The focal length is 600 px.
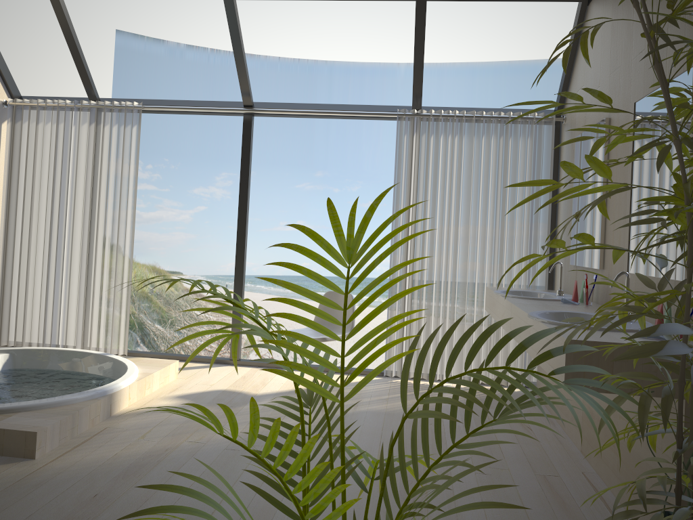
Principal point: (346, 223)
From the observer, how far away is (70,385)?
394 cm

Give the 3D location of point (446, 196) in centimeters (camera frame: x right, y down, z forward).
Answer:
(77, -21, 460)

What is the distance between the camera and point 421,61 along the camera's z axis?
4.45m

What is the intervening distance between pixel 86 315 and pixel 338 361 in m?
10.7

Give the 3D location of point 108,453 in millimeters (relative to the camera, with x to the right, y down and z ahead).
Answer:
(-1131, 1093, 2849)

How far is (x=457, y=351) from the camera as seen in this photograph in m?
1.04

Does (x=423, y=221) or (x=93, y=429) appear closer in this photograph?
(x=93, y=429)

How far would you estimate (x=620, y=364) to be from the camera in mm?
2057

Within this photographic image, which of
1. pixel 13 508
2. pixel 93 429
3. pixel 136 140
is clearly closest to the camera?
pixel 13 508

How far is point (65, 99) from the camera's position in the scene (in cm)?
512

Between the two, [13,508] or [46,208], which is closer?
[13,508]

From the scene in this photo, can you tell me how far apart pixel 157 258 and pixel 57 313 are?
9.45m

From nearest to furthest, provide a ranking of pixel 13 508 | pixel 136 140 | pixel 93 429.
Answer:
pixel 13 508 → pixel 93 429 → pixel 136 140

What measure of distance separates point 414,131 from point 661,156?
11.9ft

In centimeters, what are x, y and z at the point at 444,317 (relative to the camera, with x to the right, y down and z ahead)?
(75, 72, 458)

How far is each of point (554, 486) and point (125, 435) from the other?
2131 millimetres

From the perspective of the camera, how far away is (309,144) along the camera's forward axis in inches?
597

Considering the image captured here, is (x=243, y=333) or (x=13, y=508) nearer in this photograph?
(x=243, y=333)

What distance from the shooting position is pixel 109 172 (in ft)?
16.1

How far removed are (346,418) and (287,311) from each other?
457 inches

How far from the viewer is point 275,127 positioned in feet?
49.5

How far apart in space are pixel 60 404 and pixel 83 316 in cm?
189

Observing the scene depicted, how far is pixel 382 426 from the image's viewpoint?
3.47 meters
